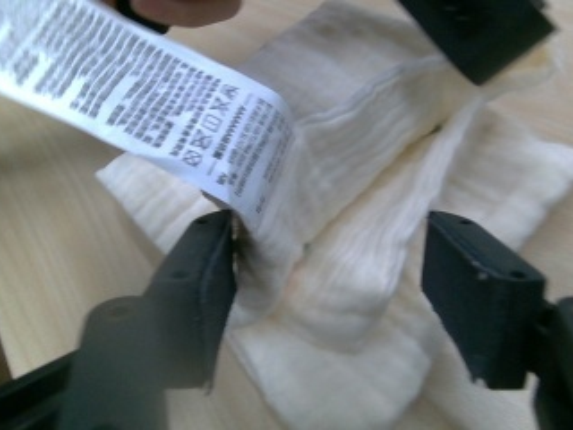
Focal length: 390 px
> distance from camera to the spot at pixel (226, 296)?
Approx. 8.9 cm
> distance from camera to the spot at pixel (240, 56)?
Approx. 22.9 cm
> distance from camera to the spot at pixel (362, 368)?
Approx. 12.4 cm
